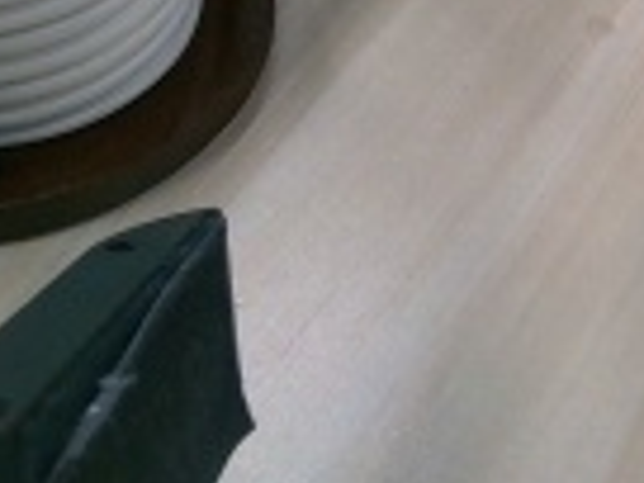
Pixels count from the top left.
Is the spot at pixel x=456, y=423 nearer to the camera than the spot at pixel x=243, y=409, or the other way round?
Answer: The spot at pixel x=243, y=409
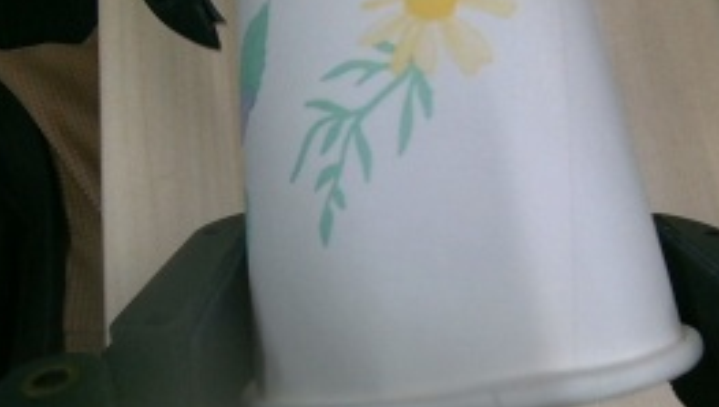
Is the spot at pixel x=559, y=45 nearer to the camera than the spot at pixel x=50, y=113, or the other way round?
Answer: The spot at pixel x=559, y=45
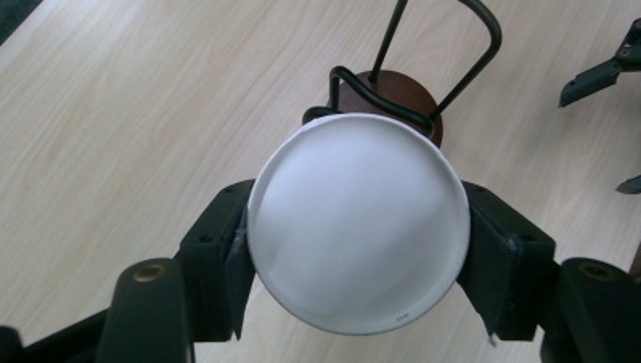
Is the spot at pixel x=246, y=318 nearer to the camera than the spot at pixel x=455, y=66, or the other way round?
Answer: The spot at pixel x=246, y=318
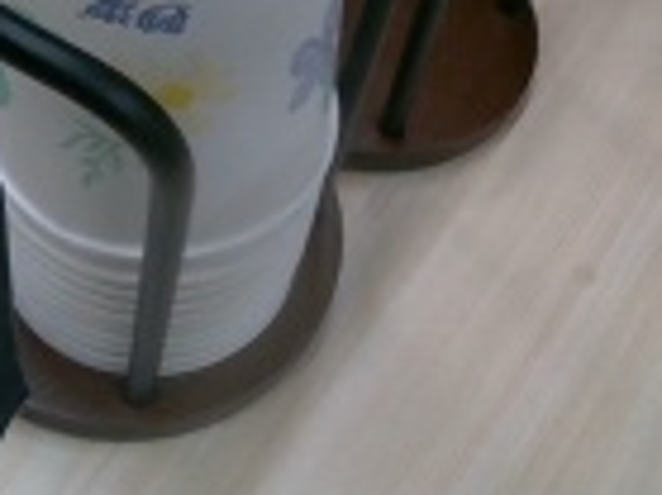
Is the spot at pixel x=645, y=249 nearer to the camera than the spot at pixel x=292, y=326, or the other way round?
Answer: The spot at pixel x=292, y=326
